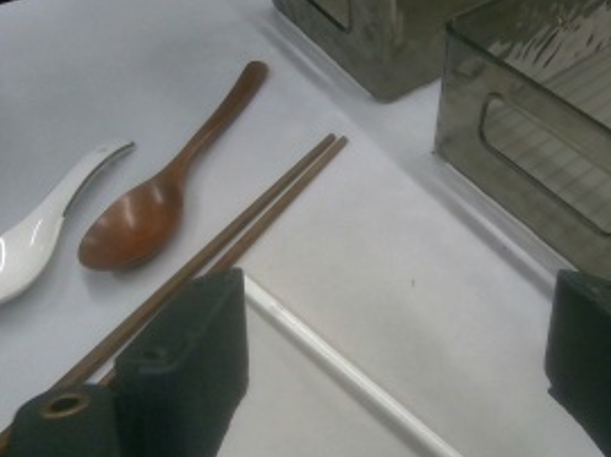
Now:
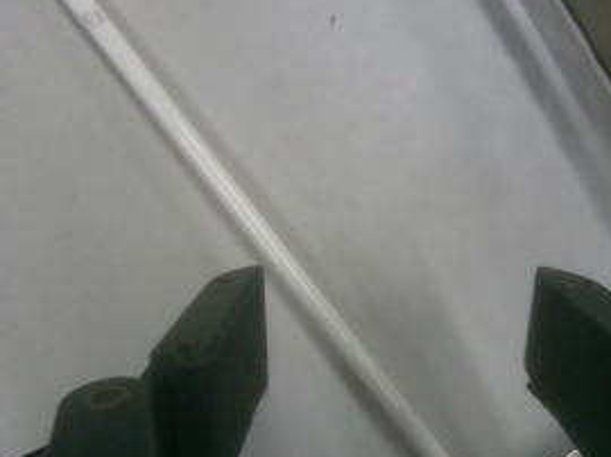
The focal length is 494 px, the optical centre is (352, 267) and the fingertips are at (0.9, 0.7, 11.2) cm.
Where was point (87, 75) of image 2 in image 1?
[276, 343]
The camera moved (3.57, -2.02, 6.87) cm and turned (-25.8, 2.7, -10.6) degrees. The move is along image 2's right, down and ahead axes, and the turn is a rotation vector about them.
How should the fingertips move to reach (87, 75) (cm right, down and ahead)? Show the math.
In image 1: (276, 343)
Lens distortion: small
Without the rotation = (276, 343) rotated by (25.8, -2.7, 10.6) degrees = (256, 98)
Disparity in x = 256 - 87 = 169 px
Pixels from centre = 256 - 352 = -96 px
Depth = (focal length · move right - pixels from centre · move ahead) / disparity = (494 · 3.57 - (-96) · 6.87) / 169 = (1763.58 - (-659.52)) / 169 = 2423.1 / 169 = 14.3 cm
Right of the camera = (x - centre x) · depth / focal length = (87 - 352) · 14.3 / 494 = -7.7 cm
Down from the camera = (y - centre y) · depth / focal length = (75 - 267) · 14.3 / 494 = -5.6 cm
Offset = (right, down, depth) - fingertips = (-7.7, -5.6, 14.3) - (0.9, 0.7, 11.2) = (-8.6, -6.3, 3.1) cm
If I closed now, would that point be between the fingertips? no
